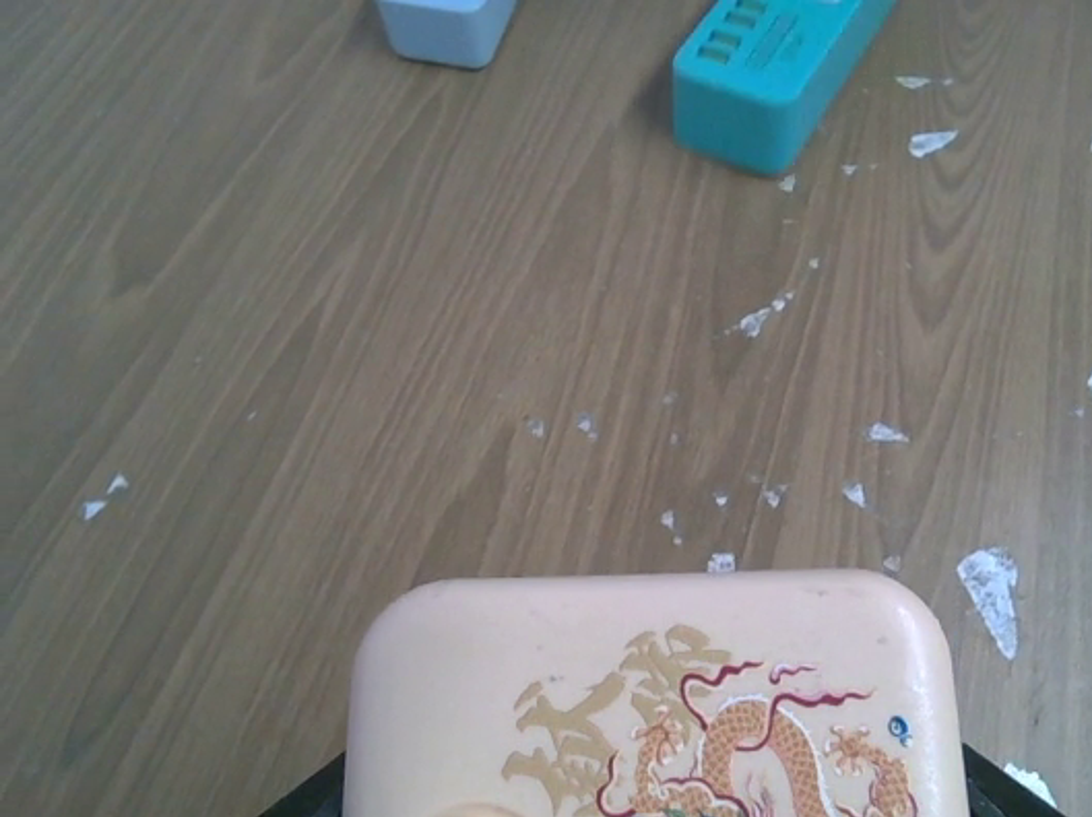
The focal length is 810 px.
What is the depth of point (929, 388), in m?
0.27
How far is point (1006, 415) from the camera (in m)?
0.27
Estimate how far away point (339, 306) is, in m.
0.28
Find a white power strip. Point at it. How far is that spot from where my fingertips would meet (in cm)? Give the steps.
Where the fingertips would meet: pixel (663, 794), depth ≈ 9.5 cm
White power strip: pixel (457, 36), depth ≈ 31.2 cm
Ahead = object depth − fingertip depth = 31.2 − 9.5 = 21.7 cm
Right of the fingertips ≈ -7.9 cm
Down from the fingertips ≈ -21.6 cm
Total distance = √(ahead² + right² + down²) = √(21.7² + (-7.9)² + (-21.6)²) = 31.6 cm
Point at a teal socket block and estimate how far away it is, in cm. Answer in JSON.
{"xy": [764, 67], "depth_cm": 29.0}
